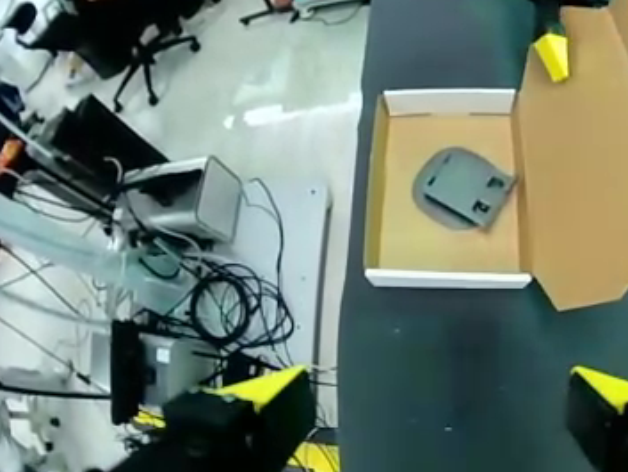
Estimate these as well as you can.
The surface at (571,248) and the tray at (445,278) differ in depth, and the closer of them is the surface at (571,248).
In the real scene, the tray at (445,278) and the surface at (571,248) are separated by 0.108m, point to point.
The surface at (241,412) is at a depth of 0.078m.
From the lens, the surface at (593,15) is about 0.190m away.
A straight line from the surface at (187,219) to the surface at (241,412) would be 1.072m long.
